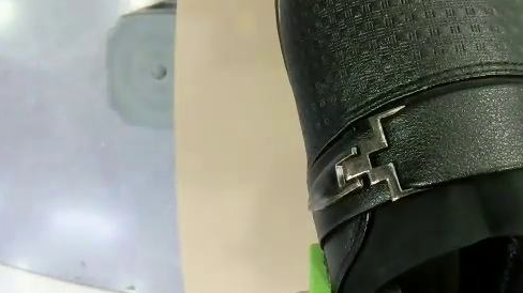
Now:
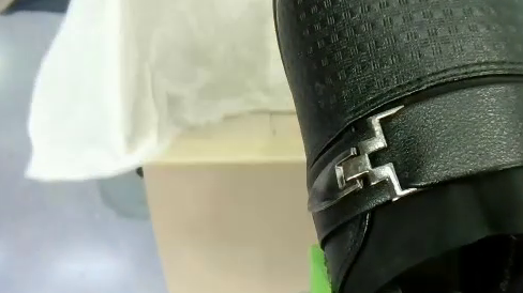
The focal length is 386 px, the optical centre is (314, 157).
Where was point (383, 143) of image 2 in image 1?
moved
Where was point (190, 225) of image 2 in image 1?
[229, 37]
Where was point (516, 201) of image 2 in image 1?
on the gripper
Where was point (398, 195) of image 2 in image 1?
moved
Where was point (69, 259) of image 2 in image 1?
[65, 190]
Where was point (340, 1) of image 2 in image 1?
moved
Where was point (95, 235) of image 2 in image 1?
[98, 165]
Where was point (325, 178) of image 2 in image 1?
on the gripper
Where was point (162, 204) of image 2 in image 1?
[201, 7]
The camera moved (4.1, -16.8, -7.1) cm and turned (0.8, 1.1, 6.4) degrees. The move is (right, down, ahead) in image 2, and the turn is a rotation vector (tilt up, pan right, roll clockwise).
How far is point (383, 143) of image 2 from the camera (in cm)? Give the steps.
Same point in image 1: it moved, so can't triangulate
Depth ≈ 9.2 cm
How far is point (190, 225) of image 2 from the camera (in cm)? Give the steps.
Same point in image 1: (229, 37)
Lens distortion: too large to triangulate
Depth ≈ 40.3 cm
